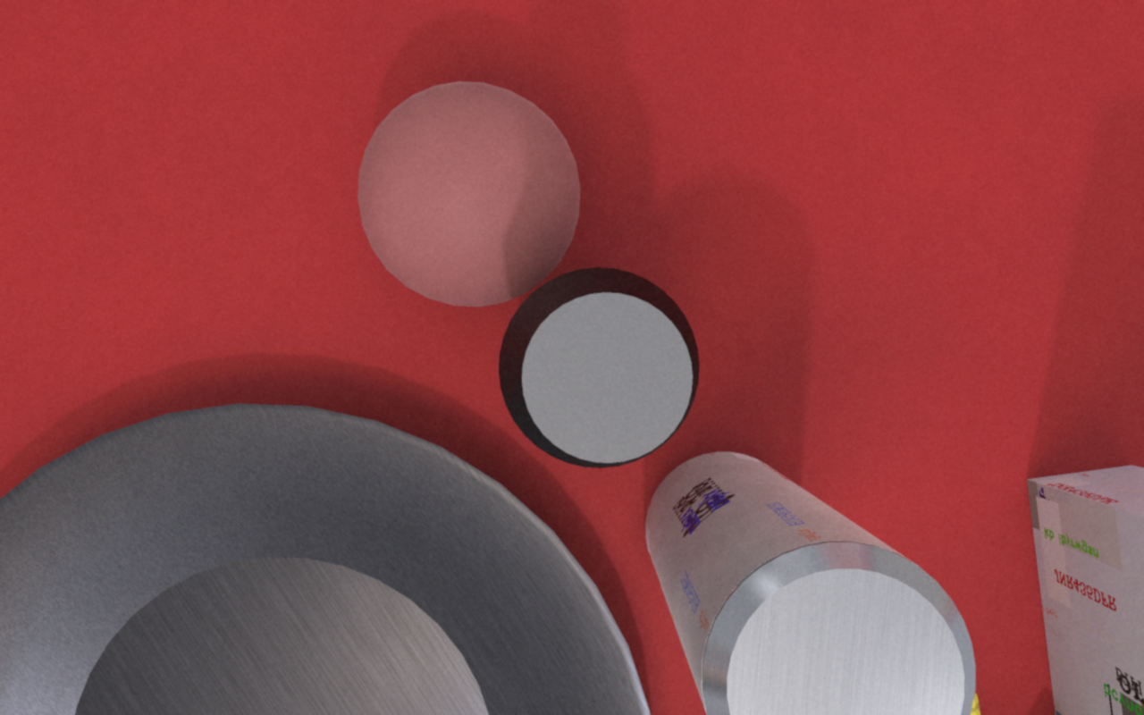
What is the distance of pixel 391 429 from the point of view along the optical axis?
10.63 inches

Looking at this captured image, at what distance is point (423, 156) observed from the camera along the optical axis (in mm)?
226

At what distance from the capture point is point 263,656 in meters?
0.291

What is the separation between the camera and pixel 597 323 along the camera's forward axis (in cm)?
14.9

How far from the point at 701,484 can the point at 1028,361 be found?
133 millimetres

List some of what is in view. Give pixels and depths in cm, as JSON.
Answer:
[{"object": "can", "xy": [798, 601], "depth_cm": 16.0}]

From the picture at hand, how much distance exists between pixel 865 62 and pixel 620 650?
0.213 m

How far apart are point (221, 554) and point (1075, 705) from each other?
0.290 metres

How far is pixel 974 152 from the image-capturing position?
29.1 centimetres

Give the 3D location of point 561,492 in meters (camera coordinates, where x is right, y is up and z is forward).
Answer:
(-0.004, -0.047, 0.294)

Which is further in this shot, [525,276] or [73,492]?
[73,492]

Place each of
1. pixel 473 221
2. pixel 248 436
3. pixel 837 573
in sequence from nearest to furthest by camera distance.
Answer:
pixel 837 573
pixel 473 221
pixel 248 436

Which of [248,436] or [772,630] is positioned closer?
[772,630]

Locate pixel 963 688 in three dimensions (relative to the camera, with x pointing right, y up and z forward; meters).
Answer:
(0.074, -0.063, 0.160)

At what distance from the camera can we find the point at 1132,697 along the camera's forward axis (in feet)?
0.818

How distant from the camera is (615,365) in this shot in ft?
0.489

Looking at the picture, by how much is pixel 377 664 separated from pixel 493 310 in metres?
0.128

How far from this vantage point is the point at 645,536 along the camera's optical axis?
289mm
